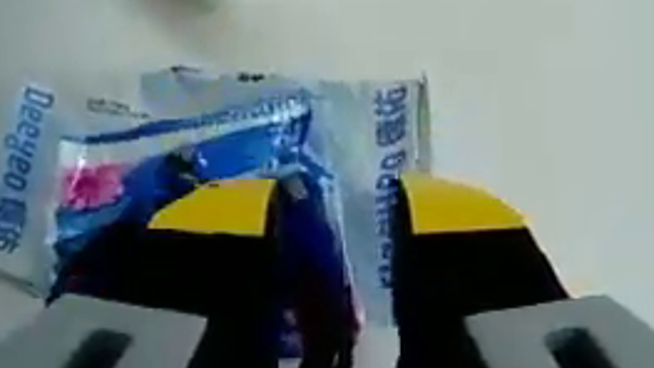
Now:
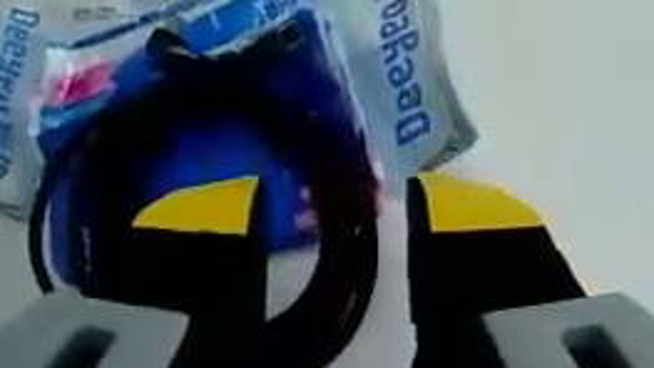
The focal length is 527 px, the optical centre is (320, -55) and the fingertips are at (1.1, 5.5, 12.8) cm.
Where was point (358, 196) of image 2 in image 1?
[339, 333]
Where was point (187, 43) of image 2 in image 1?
[198, 169]
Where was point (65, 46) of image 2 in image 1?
[78, 140]
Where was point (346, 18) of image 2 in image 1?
[349, 166]
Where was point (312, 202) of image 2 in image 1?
[296, 326]
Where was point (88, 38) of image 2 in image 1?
[101, 135]
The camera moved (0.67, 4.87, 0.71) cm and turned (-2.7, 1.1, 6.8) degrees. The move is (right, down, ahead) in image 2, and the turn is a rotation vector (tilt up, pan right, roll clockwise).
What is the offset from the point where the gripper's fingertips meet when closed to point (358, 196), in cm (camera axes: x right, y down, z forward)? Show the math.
Same point in image 1: (339, 333)
Lens distortion: too large to triangulate
Depth ≈ 14.1 cm
Right of the camera ≈ 1.1 cm
Down from the camera ≈ 7.3 cm
Offset = (right, down, depth) - fingertips = (1.1, 7.3, 14.1) - (1.1, 5.5, 12.8) = (0.0, 1.8, 1.3) cm
If I closed now, would that point be between the fingertips? maybe
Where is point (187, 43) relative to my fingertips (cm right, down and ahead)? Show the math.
Same point in image 1: (198, 169)
Lens distortion: too large to triangulate
Depth ≈ 18.5 cm
Right of the camera ≈ -4.8 cm
Down from the camera ≈ 3.6 cm
Offset = (right, down, depth) - fingertips = (-4.8, 3.6, 18.5) - (1.1, 5.5, 12.8) = (-5.9, -1.9, 5.7) cm
If I closed now, would that point be between the fingertips? no
